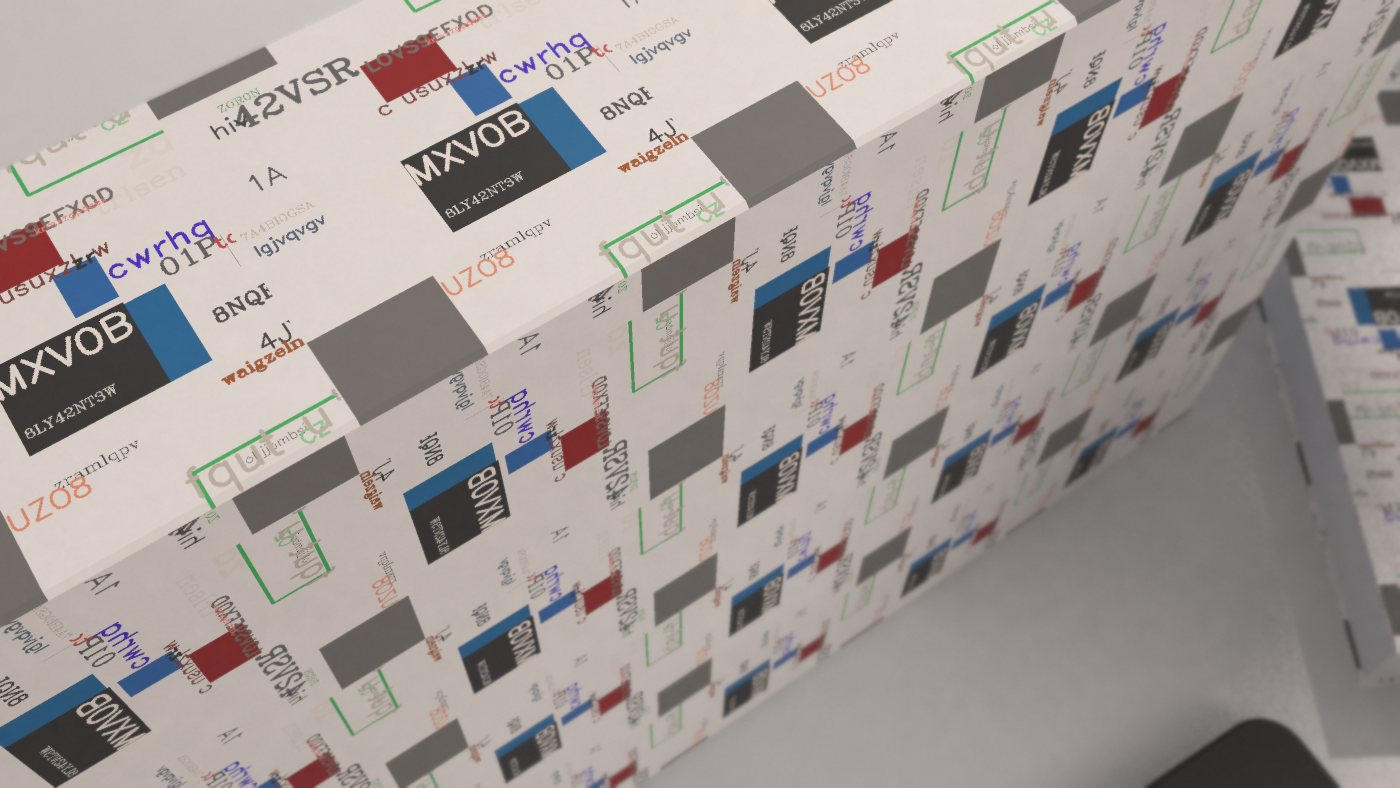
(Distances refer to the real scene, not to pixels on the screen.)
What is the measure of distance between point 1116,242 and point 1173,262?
0.115 feet

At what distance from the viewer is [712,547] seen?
26.9cm

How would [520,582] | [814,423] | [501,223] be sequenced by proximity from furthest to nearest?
[814,423] → [520,582] → [501,223]

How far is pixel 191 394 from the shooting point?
0.565 ft

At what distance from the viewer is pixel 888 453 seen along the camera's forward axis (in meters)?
0.29

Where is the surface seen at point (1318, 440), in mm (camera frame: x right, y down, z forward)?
(161, 12, 398)

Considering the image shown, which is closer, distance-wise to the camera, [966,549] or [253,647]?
[253,647]

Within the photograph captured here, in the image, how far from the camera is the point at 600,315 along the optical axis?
18.5cm

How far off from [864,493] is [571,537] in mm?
86

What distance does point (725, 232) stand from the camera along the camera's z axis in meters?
0.19

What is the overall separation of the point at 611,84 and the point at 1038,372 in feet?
0.46

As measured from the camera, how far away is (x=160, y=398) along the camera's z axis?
172 millimetres

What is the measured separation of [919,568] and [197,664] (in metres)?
0.21

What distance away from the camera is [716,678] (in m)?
0.33

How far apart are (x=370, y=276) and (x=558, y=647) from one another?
0.328 feet

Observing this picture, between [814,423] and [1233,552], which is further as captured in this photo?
[1233,552]

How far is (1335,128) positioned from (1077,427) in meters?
0.09

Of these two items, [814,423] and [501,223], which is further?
[814,423]

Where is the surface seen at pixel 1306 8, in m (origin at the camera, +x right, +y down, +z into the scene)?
(0.098, -0.062, 0.246)

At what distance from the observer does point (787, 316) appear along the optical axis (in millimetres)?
217

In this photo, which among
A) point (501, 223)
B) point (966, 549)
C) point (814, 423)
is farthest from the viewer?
point (966, 549)

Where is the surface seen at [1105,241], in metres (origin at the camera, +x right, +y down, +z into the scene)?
(0.072, -0.027, 0.272)

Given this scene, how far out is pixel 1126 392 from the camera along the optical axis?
14.14 inches
